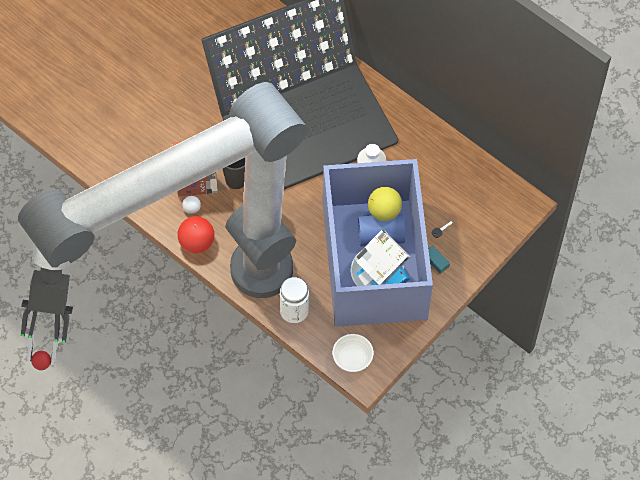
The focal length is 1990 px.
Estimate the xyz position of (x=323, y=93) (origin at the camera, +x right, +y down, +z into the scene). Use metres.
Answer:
(0.008, -0.331, 4.493)

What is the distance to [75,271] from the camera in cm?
525.9

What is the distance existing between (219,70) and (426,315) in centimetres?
71.8

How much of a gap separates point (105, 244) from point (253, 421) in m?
0.65

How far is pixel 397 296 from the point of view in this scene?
413.5cm

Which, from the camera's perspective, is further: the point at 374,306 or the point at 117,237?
the point at 117,237

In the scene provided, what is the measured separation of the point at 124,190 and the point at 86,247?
149 millimetres

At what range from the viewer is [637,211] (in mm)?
5363

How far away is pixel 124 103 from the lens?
449.0 cm

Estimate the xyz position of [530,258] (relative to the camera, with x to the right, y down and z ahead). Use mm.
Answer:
(505, 44, 4762)

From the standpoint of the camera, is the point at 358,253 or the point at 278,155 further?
the point at 358,253

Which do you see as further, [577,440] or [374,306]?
[577,440]

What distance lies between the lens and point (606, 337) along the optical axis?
17.031 feet

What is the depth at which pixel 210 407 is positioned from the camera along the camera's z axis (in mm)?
5087

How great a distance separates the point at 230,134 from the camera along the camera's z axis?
373.6 cm

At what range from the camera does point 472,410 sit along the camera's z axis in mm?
5092

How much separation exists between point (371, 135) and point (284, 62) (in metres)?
0.26

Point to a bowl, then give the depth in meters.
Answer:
(353,353), 4.210 meters

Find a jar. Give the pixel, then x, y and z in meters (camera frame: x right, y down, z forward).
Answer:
(294,300), at (-0.053, 0.126, 4.148)
